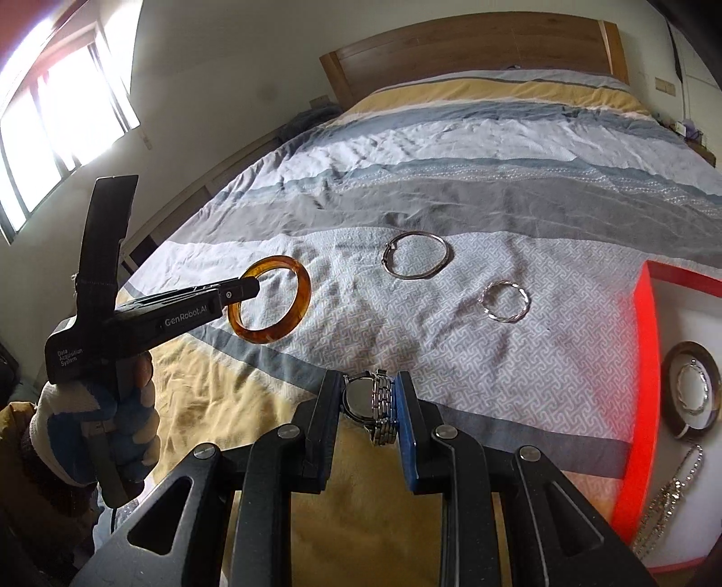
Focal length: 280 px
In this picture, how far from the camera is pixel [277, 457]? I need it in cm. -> 6.5 centimetres
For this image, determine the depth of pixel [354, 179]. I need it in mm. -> 490 millimetres
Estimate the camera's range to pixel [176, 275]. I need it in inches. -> 19.4 inches
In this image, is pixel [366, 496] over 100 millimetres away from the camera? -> yes
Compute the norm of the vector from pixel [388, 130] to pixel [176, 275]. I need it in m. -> 0.727 metres
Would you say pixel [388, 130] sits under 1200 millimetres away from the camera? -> yes
